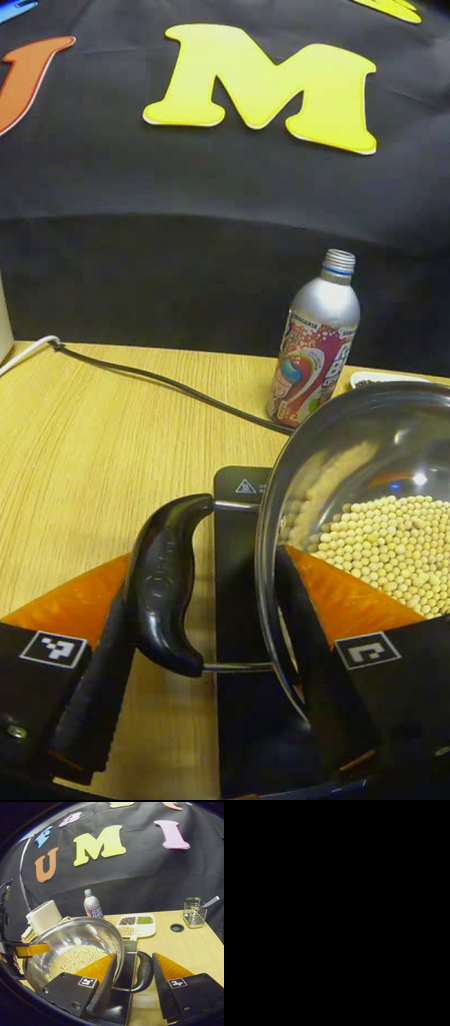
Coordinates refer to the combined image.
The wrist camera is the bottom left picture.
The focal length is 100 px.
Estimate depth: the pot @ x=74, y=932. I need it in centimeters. 26.2 cm.
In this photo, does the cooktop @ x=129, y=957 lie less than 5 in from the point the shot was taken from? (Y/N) N.
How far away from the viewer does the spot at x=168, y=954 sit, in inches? 8.5 in.
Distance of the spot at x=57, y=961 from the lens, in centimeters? 21.5 cm.
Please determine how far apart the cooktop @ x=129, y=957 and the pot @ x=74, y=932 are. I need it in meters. 0.163 m.
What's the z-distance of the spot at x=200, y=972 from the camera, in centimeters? 12.3 cm.
